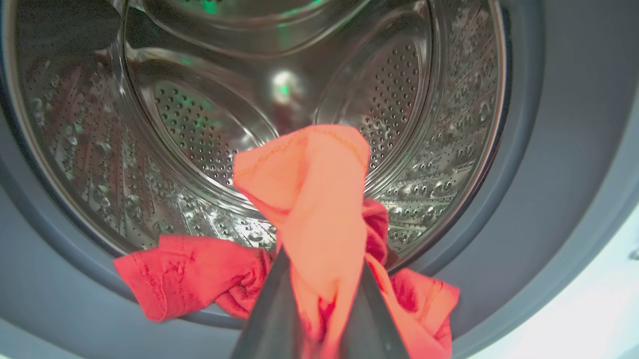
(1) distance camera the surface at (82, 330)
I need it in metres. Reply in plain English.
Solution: The surface at (82, 330) lies at roughly 0.16 m from the camera.
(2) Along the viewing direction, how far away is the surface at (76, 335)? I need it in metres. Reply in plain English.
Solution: Measured from the camera, the surface at (76, 335) is 0.16 m away.
